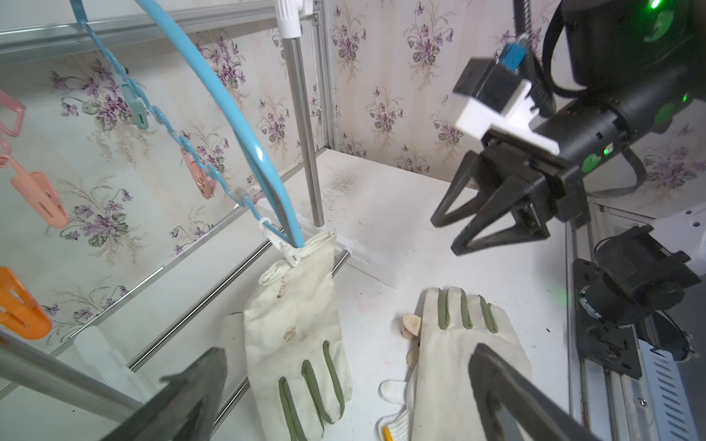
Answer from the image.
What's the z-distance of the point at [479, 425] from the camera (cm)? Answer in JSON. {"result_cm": 29.4}
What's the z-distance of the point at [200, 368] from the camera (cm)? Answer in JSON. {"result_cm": 8.1}
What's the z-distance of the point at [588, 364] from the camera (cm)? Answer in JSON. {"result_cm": 36.9}
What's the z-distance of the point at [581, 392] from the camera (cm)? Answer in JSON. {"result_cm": 34.6}
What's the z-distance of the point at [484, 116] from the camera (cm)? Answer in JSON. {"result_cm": 19.0}
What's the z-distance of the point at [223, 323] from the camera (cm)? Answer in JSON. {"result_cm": 43.7}
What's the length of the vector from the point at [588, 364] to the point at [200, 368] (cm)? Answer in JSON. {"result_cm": 52.4}
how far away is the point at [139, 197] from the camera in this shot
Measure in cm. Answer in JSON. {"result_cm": 49.6}
